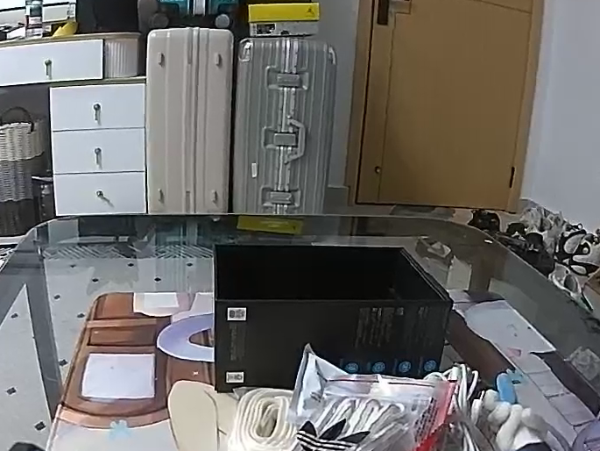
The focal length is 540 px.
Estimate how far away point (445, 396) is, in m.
0.318
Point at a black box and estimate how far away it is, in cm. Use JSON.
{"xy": [369, 311], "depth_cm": 38.3}
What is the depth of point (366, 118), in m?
2.334
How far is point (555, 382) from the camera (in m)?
0.428
